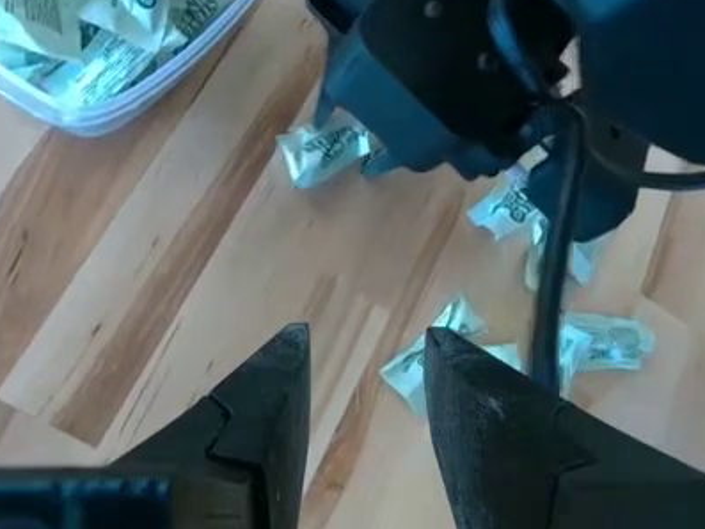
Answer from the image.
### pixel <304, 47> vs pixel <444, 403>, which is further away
pixel <304, 47>

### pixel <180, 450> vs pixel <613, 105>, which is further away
pixel <613, 105>

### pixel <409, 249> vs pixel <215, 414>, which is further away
pixel <409, 249>

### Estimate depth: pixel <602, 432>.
2.7 inches

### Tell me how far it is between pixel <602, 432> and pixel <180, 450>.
1.9 inches

